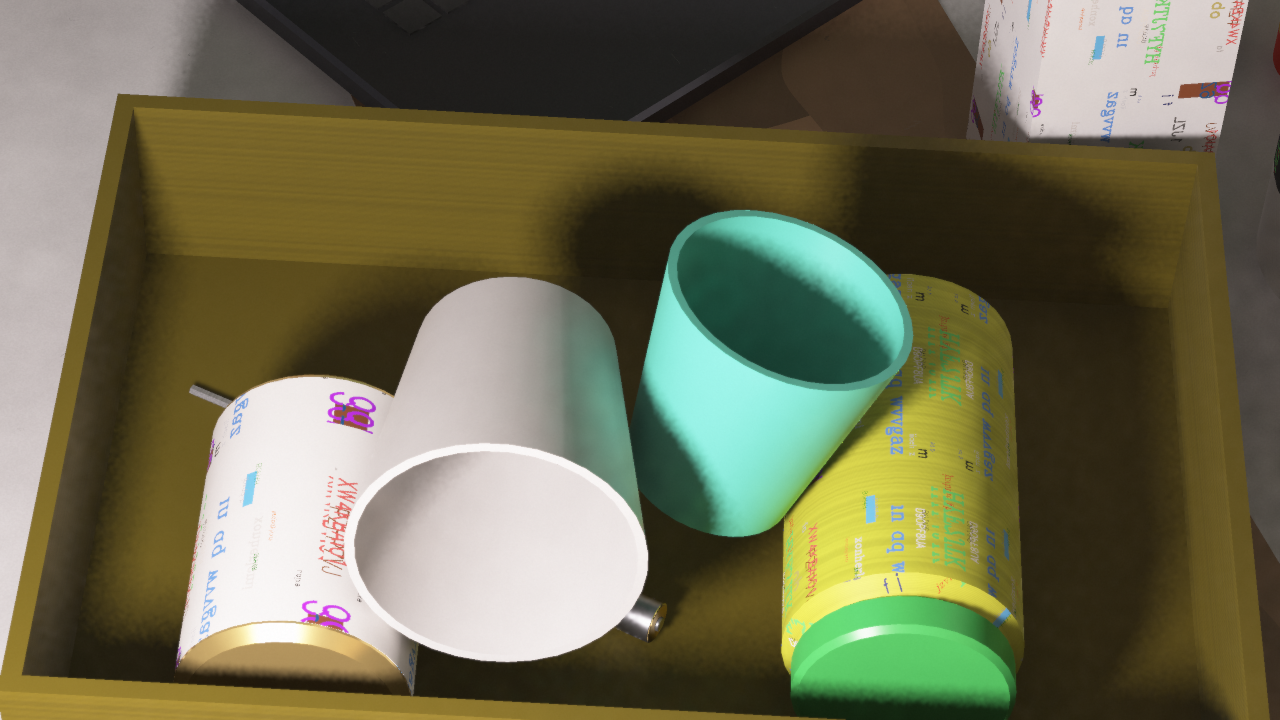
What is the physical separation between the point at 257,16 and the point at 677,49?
163 millimetres

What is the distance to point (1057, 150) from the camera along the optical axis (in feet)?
4.11

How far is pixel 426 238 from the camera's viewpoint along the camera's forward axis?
1292 mm

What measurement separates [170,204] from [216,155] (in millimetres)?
31

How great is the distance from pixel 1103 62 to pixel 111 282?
1.133ft

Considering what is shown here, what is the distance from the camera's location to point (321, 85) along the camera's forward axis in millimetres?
1372

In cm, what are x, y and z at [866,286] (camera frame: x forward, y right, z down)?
(114.6, 7.2, -2.3)

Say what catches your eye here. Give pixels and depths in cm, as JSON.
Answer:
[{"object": "jar", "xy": [915, 535], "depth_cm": 112.6}]

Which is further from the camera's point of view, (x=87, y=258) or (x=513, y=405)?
(x=87, y=258)

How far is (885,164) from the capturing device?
1.26 m

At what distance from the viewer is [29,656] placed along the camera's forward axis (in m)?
1.09

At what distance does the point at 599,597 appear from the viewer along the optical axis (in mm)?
1120

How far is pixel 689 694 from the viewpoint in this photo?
3.861ft

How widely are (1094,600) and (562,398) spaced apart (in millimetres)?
222

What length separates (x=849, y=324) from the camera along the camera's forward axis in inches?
45.36

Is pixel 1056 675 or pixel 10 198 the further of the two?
pixel 10 198

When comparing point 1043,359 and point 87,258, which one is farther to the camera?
point 1043,359

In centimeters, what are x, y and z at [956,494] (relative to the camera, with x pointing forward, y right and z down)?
(114.2, 10.0, 4.2)
